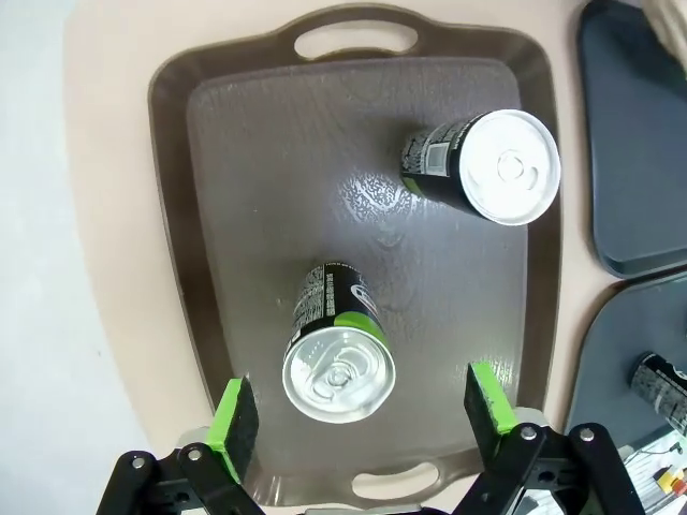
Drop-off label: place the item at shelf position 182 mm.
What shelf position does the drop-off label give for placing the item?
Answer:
The label gives a shelf position of 182 mm.
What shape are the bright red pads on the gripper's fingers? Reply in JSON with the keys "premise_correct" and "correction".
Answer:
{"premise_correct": false, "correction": "The pads on the gripper's fingers are bright green and black, not red."}
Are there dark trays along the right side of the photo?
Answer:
Yes, there are dark trays along the right side.
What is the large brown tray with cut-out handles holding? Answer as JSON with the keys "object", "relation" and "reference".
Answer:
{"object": "two cans", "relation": "on", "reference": "large brown tray"}
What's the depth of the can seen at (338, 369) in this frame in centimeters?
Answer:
17.6 centimeters
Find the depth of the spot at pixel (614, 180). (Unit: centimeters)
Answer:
29.0 centimeters
